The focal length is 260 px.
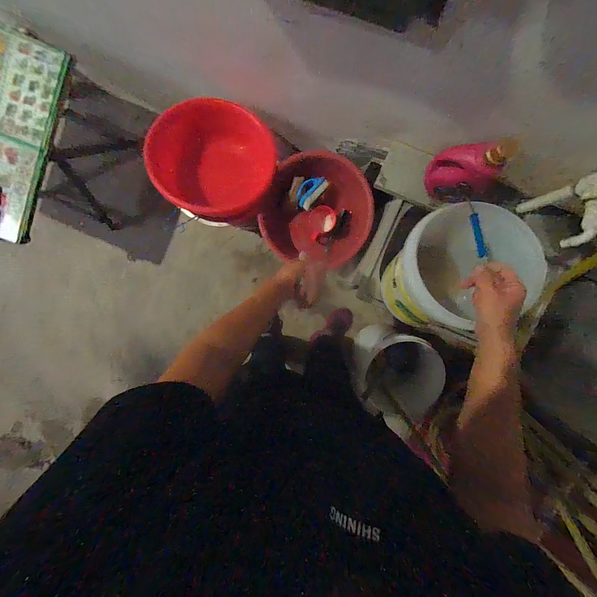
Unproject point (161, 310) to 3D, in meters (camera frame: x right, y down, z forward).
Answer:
(-0.752, 0.066, 1.416)

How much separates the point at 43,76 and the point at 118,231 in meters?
0.691

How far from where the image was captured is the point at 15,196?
0.808m

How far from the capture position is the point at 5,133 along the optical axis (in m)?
0.786

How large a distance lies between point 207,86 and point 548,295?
5.523 ft

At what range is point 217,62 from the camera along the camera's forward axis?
1.218m

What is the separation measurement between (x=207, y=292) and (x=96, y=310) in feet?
1.931

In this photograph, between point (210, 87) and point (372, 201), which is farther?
point (210, 87)

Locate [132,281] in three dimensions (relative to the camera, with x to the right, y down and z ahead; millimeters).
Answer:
(-896, -90, 1396)

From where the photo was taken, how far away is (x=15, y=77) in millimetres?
759

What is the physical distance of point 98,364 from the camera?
135.9 cm

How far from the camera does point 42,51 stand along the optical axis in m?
0.767

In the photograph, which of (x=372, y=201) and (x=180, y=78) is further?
(x=180, y=78)

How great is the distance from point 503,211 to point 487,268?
0.265 m

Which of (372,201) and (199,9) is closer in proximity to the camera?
(372,201)

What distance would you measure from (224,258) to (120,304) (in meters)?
0.628

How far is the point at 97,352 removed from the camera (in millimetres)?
1375

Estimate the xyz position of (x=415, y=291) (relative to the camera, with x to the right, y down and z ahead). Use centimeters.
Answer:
(24.2, -1.5, 53.6)

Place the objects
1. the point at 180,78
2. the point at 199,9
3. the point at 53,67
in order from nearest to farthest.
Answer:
the point at 53,67
the point at 199,9
the point at 180,78

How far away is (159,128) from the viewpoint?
2.400 ft

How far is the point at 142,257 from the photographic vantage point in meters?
1.430

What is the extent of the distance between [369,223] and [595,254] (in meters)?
0.512

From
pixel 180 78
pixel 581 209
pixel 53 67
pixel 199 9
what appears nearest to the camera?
pixel 581 209
